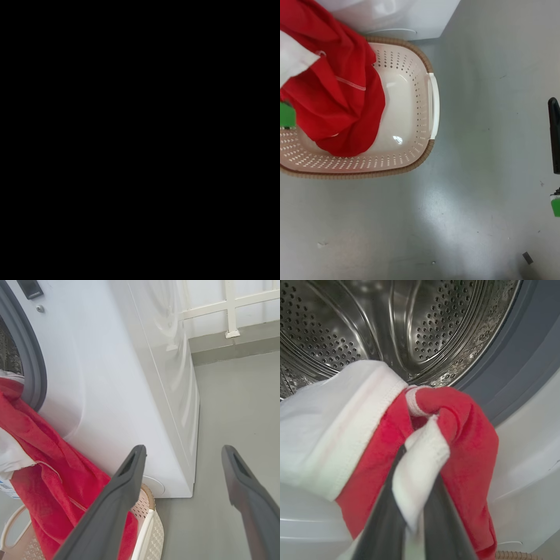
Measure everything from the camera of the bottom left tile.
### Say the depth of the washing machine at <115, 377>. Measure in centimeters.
26.4 centimeters

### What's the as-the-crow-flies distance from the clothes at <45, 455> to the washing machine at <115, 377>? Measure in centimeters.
17.5 centimeters

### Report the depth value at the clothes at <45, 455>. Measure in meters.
0.333 meters

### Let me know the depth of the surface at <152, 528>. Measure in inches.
13.1 inches

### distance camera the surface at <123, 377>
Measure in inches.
10.2 inches

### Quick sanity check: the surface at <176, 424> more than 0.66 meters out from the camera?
no

